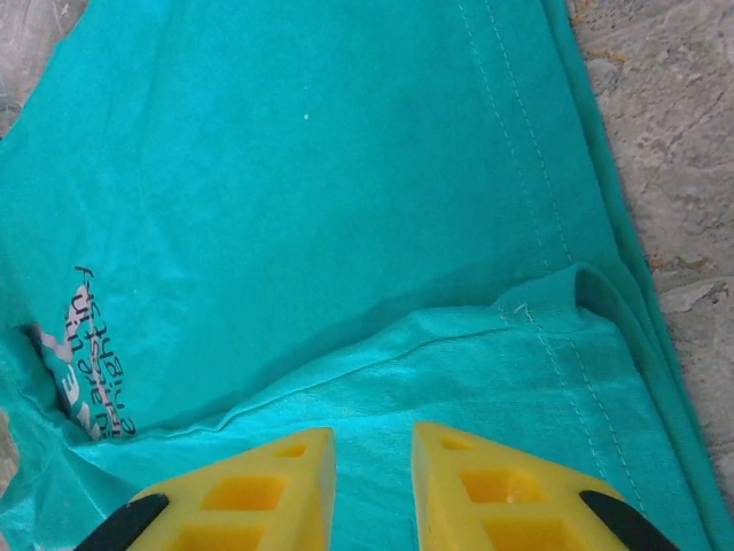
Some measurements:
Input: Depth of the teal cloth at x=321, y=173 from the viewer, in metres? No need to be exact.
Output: 0.15m
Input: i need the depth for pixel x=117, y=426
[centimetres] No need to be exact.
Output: 29cm
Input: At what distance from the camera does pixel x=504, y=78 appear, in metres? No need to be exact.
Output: 0.11m
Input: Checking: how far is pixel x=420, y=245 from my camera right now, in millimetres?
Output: 135mm
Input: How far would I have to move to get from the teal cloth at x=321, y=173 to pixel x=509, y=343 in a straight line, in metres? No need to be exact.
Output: 0.08m
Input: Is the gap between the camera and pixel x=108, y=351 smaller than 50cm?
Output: Yes
